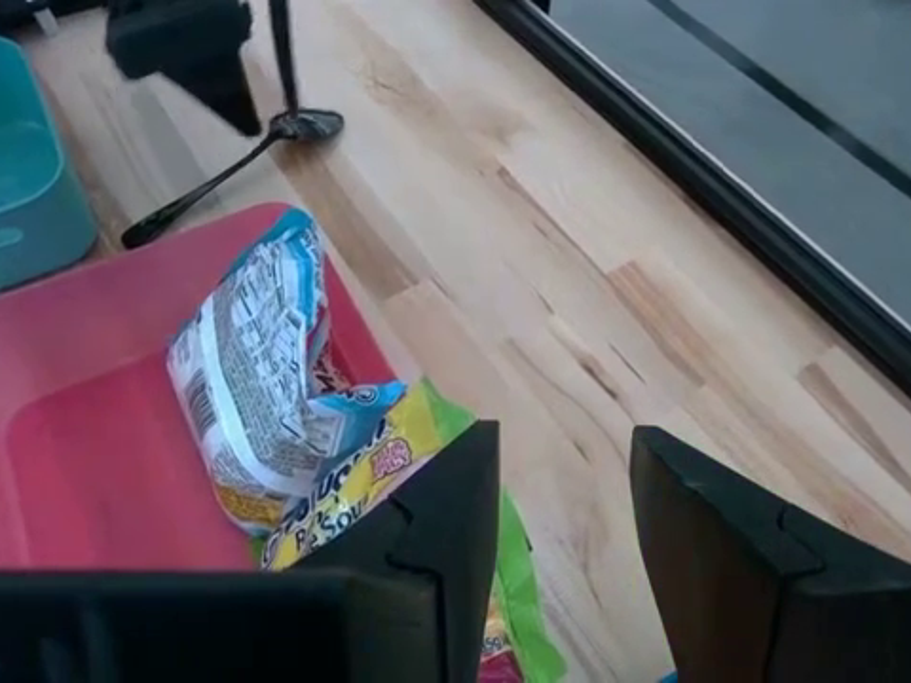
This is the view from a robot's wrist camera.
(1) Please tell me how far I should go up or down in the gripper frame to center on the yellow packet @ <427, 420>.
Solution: down: 0.049 metres
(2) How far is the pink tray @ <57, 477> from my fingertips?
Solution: about 0.303 metres
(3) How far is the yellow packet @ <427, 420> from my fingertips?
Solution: about 0.123 metres
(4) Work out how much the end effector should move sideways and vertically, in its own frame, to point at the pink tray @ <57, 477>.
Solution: left: 0.231 metres and down: 0.110 metres
